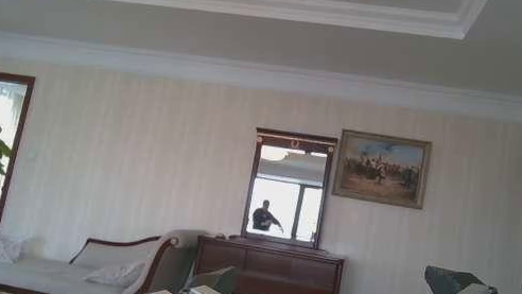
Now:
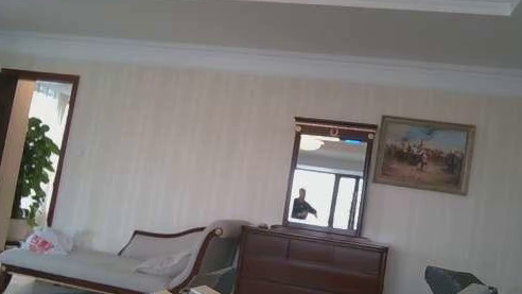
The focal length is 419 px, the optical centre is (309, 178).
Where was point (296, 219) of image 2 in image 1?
[256, 229]
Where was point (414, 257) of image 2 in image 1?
[370, 270]
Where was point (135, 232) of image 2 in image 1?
[88, 241]
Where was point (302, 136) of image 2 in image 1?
[263, 147]
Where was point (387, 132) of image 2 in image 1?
[347, 145]
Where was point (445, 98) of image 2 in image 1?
[403, 114]
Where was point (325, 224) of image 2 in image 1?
[283, 235]
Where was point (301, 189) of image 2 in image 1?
[265, 200]
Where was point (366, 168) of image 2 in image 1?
[325, 180]
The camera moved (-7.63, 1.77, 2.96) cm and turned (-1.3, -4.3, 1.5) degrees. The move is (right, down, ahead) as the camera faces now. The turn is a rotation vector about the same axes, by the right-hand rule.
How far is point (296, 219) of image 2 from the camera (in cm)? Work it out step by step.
Match in image 1: (256, 229)
Lens distortion: small
Corrected for the turn = (256, 229) rotated by (1.3, 4.3, -1.5) degrees = (289, 220)
Shift in x = 289 - 296 = -7 px, too small to triangulate
Depth by eye: about 371.1 cm
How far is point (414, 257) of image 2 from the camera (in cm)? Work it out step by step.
Match in image 1: (370, 270)
Lens distortion: small
Corrected for the turn = (370, 270) rotated by (1.3, 4.3, -1.5) degrees = (404, 259)
Shift in x = 404 - 414 = -10 px
Pixels from centre = 404 - 309 = 95 px
Depth = (focal length * move right - pixels from centre * move ahead) / shift = (419 * (-7.63) - 95 * 2.96) / (-10) = (-3196.97 - 281.2) / (-10) = -3478.17 / (-10) = 347.8 cm
